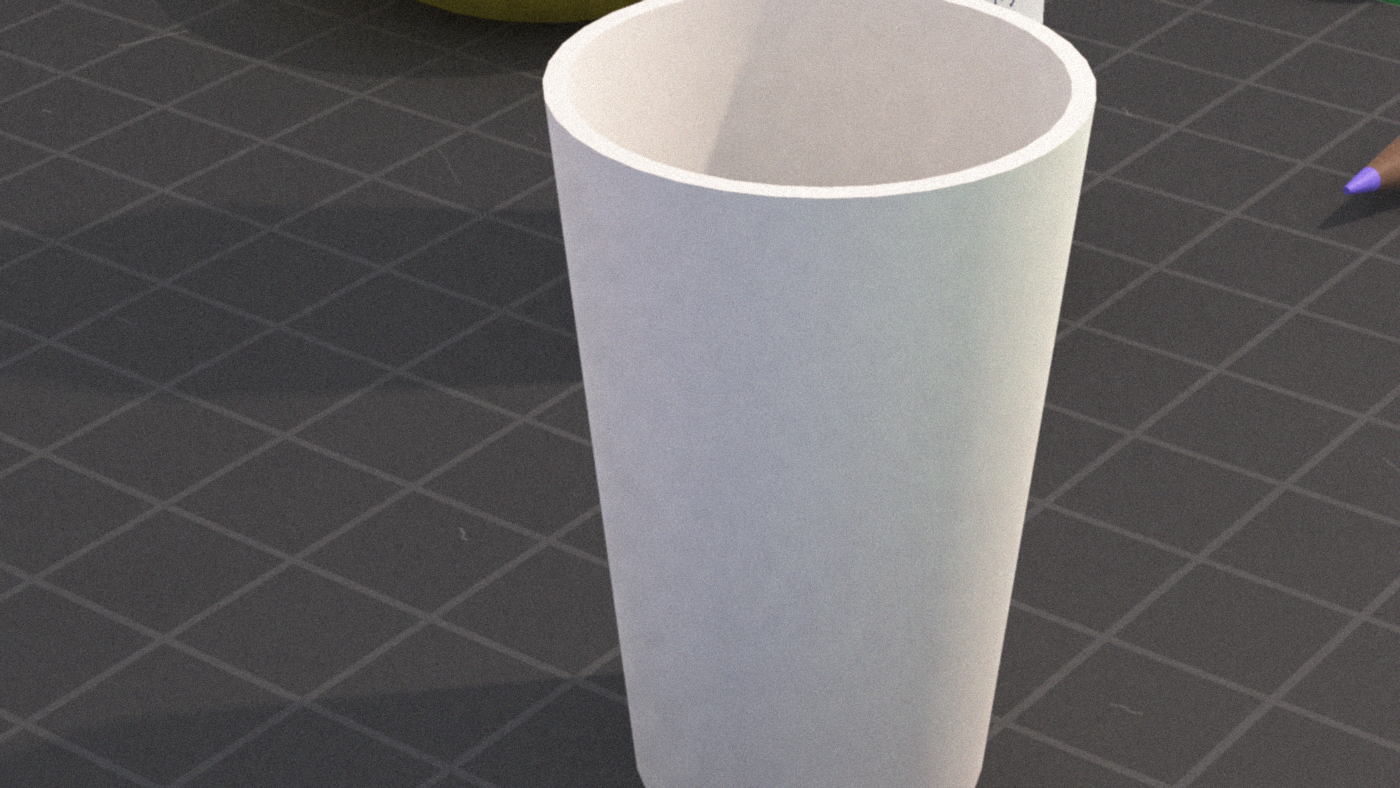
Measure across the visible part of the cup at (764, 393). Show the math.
Physical size ≈ 6.0 cm
Endpoints: (585, 393), (1045, 393)
Size in the image = 1045 - 585 = 460 px
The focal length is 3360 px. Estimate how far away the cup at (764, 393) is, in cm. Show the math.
Distance from the camera = focal length × physical size / size in the image = 3360 × 6.0 / 460 = 43.8 cm
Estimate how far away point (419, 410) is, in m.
0.569
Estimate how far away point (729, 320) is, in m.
0.411
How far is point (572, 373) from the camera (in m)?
0.581
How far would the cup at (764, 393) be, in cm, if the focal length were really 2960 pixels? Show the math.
Distance from the camera = focal length × physical size / size in the image = 2960 × 6.0 / 460 = 38.6 cm
